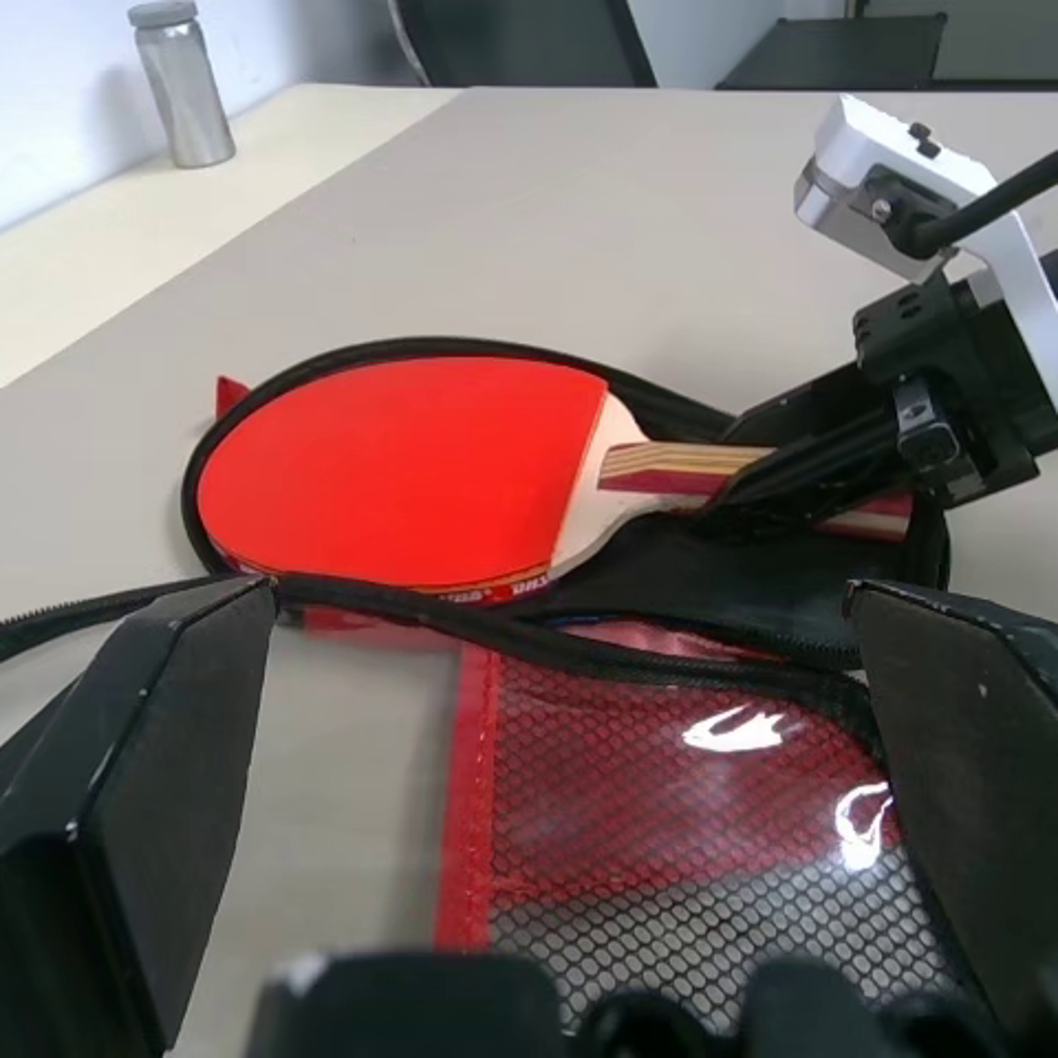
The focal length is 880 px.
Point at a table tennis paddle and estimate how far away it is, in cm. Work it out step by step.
Position in the image: (466, 479)
Endpoints: (199, 479), (726, 479)
Size in the image = 726 − 199 = 527 px
Physical size ≈ 18.8 cm
Distance from the camera = focal length × physical size / size in the image = 880 × 18.8 / 527 = 31.4 cm
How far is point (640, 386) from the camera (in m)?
0.345
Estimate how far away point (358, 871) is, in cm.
20.3
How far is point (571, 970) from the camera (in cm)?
17.4
